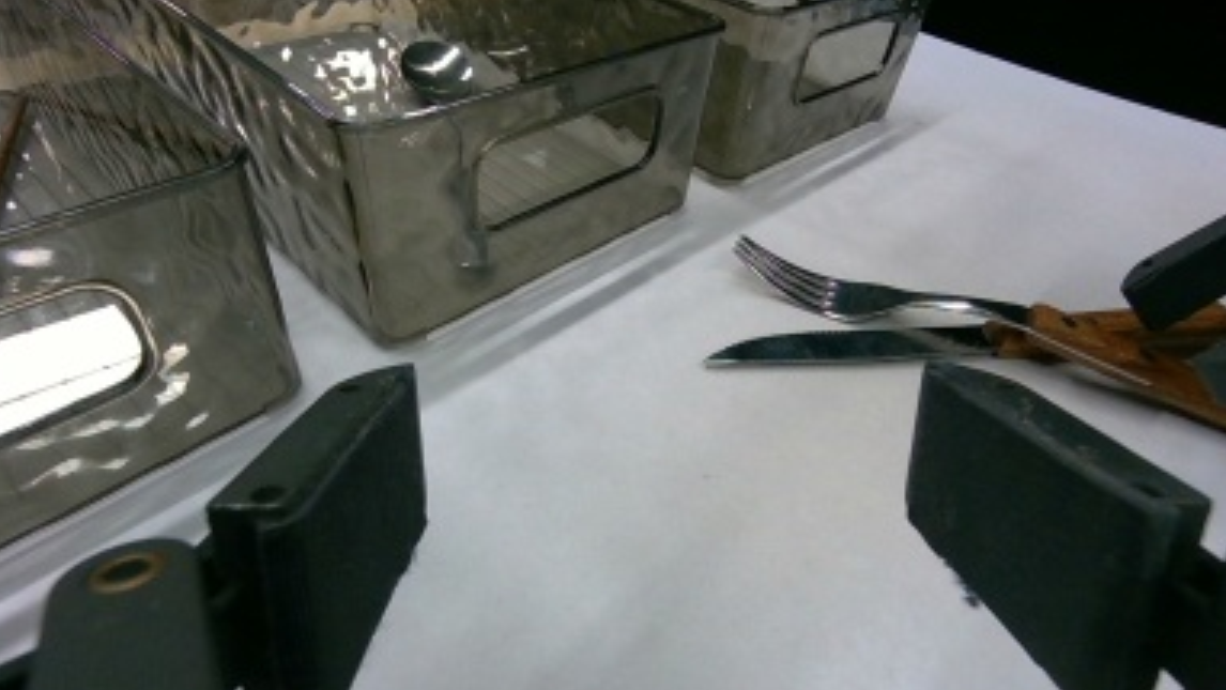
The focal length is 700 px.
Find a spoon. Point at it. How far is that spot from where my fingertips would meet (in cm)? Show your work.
Where the fingertips would meet: at (672, 403), depth ≈ 11.4 cm
Spoon: at (434, 65), depth ≈ 34.3 cm
Forward = object depth − fingertip depth = 34.3 − 11.4 = 22.9 cm
Right of the fingertips ≈ -9.7 cm
Down from the fingertips ≈ -15.1 cm
Straight-line distance = √(forward² + right² + down²) = √(22.9² + (-9.7)² + (-15.1)²) = 29.1 cm
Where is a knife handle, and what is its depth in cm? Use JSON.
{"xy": [1153, 373], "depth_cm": 22.8}
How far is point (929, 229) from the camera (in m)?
0.312
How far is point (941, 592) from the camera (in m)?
0.179
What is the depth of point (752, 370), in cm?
23.4
